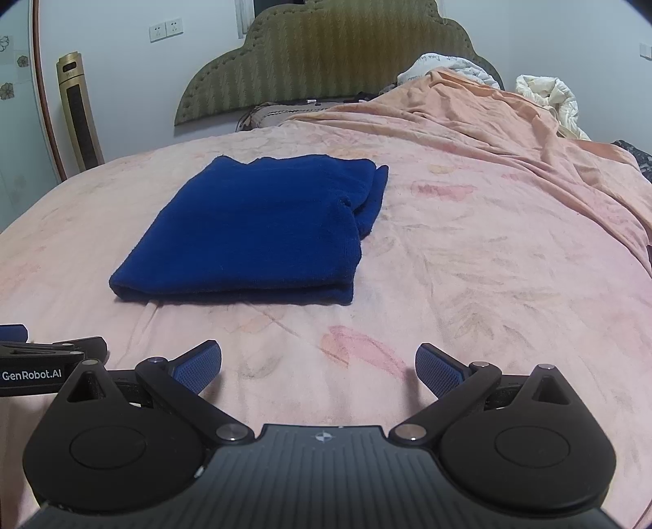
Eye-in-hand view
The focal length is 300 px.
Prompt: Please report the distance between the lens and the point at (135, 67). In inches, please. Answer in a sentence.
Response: Measured from the camera, the point at (135, 67) is 40.6 in away.

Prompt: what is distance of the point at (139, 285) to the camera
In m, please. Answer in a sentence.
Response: From where the picture was taken, the point at (139, 285) is about 0.210 m away.

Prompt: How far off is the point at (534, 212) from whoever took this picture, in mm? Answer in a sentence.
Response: Relative to the camera, the point at (534, 212) sits at a depth of 285 mm.

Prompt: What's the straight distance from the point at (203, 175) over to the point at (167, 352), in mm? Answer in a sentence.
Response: The straight-line distance between the point at (203, 175) and the point at (167, 352) is 238 mm.

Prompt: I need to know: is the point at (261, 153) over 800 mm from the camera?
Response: No.

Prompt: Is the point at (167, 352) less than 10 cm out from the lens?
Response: No.

